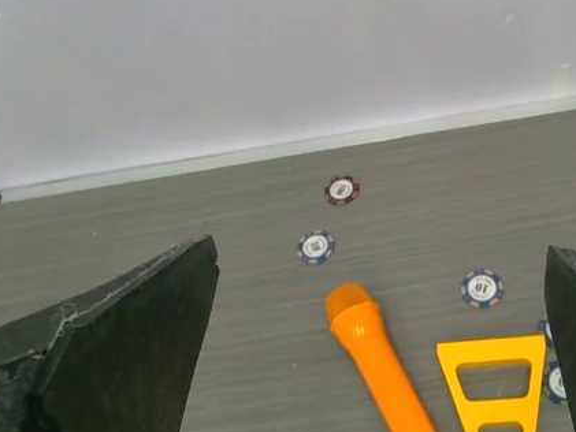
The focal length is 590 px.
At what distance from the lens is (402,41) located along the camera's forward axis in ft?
2.04

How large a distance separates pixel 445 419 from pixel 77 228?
0.50m

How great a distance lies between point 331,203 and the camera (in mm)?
672

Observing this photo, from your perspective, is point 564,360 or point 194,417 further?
point 194,417

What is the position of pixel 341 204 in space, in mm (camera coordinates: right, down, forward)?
(62, -14, 666)

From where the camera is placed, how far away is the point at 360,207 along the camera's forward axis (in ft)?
2.15

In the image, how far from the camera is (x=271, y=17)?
2.016ft

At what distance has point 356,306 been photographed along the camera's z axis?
535mm

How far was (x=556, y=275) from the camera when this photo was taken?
132mm

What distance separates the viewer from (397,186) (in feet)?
2.15

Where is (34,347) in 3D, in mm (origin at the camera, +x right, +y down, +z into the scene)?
(-34, 18, 88)

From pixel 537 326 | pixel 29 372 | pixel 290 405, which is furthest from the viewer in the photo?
pixel 290 405

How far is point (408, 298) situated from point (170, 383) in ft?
1.54

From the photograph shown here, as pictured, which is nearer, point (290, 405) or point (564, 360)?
point (564, 360)

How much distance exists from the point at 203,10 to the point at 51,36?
0.17 meters

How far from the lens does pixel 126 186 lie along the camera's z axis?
0.79 m

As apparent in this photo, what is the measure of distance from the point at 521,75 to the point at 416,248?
0.802 ft

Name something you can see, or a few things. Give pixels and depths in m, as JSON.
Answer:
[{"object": "orange flashlight", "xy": [397, 401], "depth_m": 0.490}]
